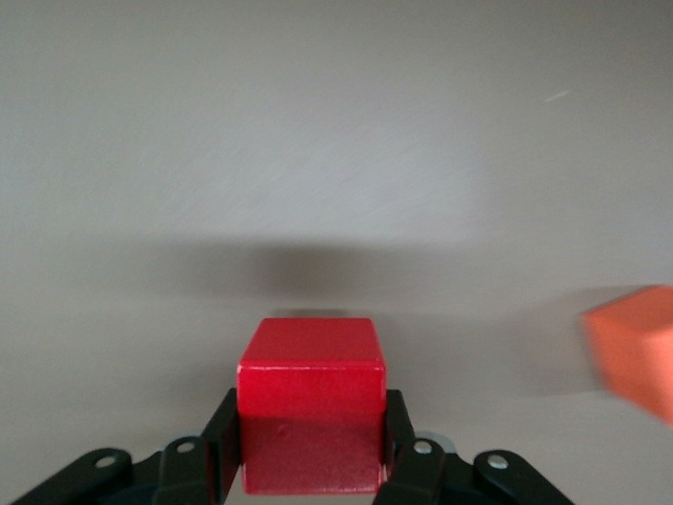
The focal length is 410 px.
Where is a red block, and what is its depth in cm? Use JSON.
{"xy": [312, 419], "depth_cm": 14.0}
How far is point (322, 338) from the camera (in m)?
0.16
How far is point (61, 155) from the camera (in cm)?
22.1
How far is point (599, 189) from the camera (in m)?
0.24
